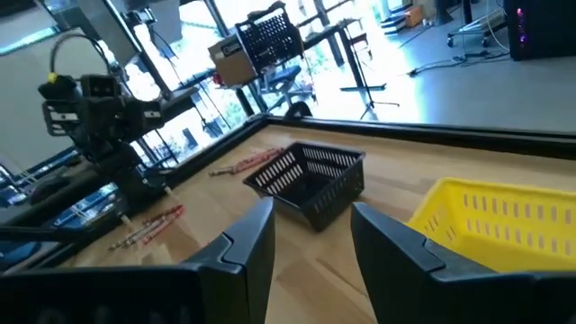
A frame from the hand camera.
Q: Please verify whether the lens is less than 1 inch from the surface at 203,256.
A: no
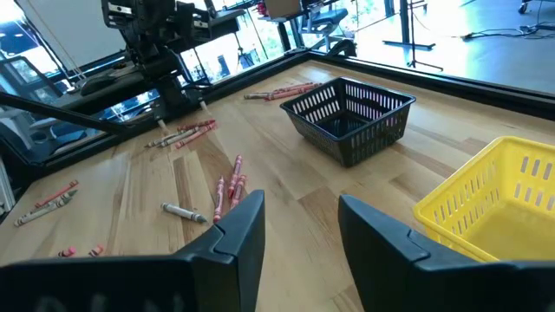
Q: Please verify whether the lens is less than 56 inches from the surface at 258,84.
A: yes
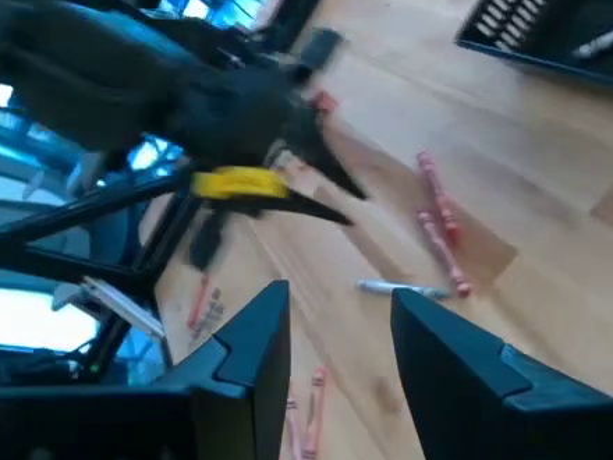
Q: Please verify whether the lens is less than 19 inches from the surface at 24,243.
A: no
